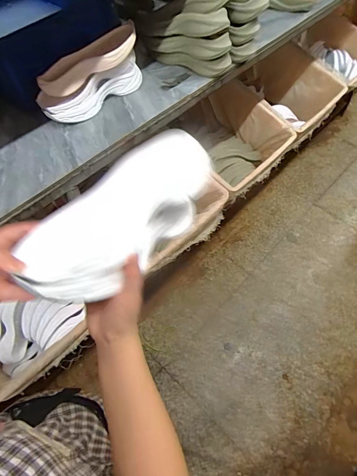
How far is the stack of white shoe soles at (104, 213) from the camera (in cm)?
40.2
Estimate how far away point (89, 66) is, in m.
0.691
